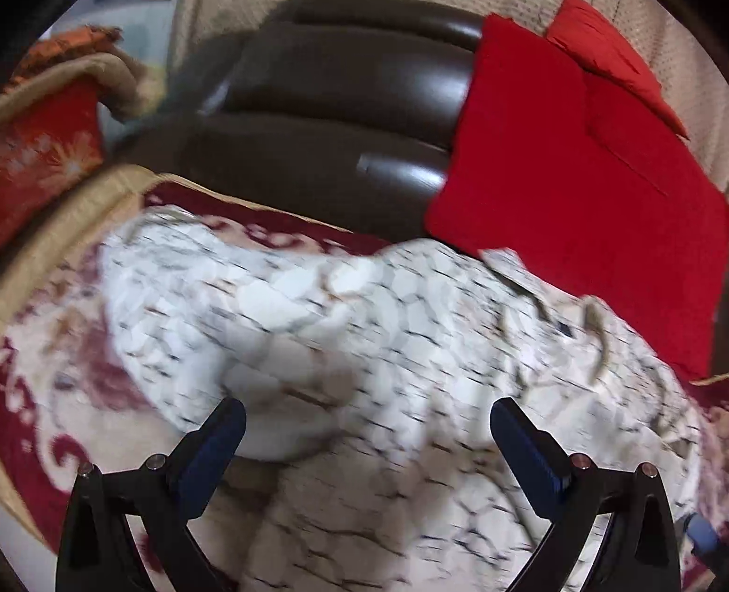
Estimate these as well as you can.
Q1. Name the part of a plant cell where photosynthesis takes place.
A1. Photosynthesis takes place in the chloroplasts.

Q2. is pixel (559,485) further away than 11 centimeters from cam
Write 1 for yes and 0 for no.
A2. 0

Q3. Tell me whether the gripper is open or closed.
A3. The gripper is open, with its jaws spread wide apart.

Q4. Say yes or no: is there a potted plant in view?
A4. No, there is no potted plant in view.

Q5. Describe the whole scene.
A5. A crumpled white garment or cloth with a dark, cracked-looking pattern is spread over a maroon and cream patterned cover. Behind it are a shiny dark brown padded backrest and red cushions, with a patterned red fabric off to the left. Two dark gripper jaws reach in from the bottom of the view.

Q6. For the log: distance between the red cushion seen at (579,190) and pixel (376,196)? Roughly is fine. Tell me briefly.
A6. 36 centimeters or so.

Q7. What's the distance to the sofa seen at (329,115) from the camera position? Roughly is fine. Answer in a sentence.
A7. It's 45 centimeters away.

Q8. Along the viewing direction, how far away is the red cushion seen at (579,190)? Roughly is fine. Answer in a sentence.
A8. The red cushion seen at (579,190) sits about 38 centimeters away.

